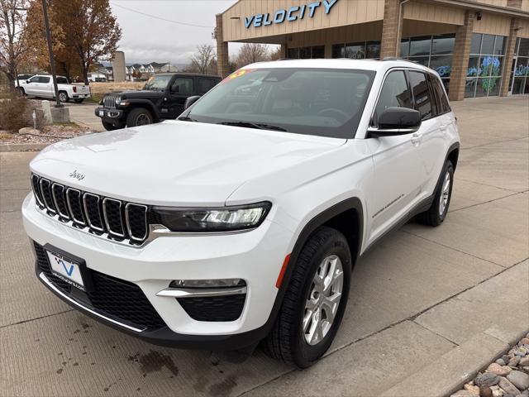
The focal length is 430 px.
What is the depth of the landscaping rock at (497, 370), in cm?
261.9
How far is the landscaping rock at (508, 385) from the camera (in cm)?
249.0
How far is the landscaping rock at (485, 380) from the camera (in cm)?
252.5
